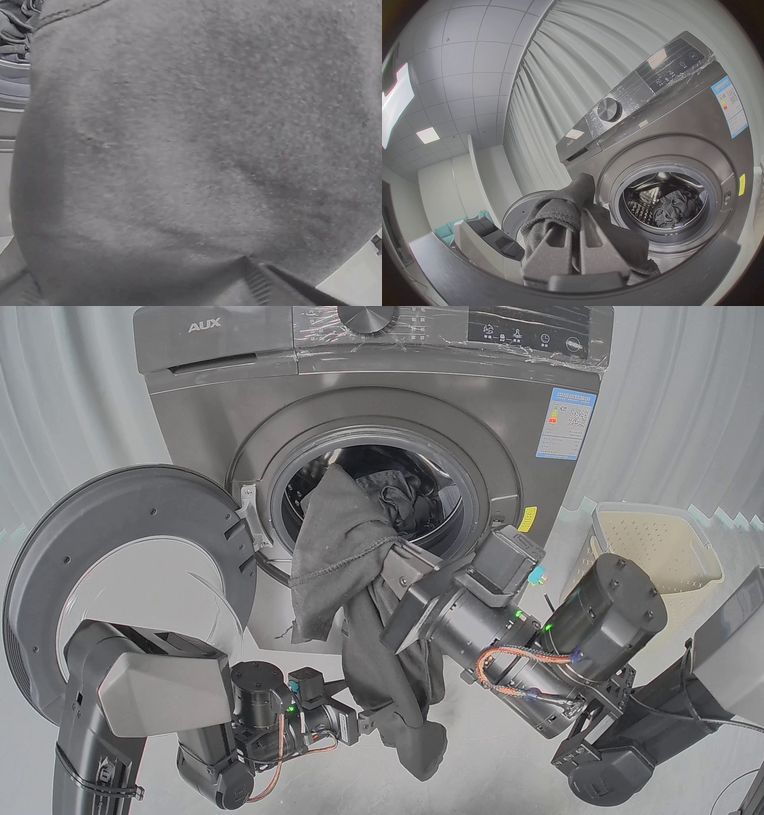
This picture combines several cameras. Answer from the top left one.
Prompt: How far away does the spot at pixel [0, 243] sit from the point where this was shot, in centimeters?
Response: 33.0 cm

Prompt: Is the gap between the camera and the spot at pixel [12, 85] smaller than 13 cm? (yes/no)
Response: no

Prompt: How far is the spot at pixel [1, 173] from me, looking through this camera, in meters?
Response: 0.251 m

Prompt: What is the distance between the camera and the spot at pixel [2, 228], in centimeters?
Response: 31.9 cm

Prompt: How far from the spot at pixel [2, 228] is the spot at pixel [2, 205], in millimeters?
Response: 74 mm

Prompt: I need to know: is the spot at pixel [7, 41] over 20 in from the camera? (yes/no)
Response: no

